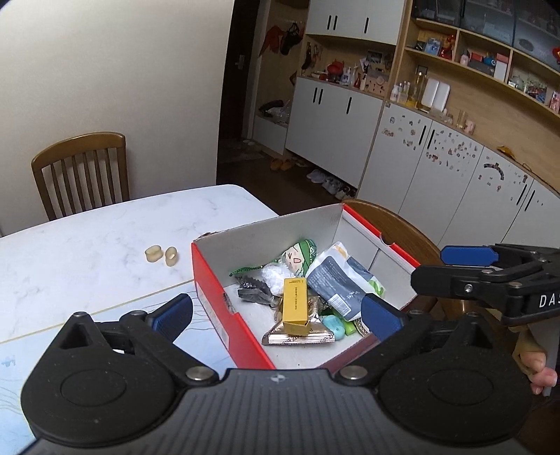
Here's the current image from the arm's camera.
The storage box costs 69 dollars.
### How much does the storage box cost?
The storage box costs 69 dollars.

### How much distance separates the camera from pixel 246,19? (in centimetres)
224.3

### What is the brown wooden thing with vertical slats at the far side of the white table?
A wooden chair.

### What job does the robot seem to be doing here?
It seems to be picking or sorting packaged items in an open box on a table.

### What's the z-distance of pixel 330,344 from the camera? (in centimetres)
34.9

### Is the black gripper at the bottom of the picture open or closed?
It looks open.

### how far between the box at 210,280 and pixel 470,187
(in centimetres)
176.9

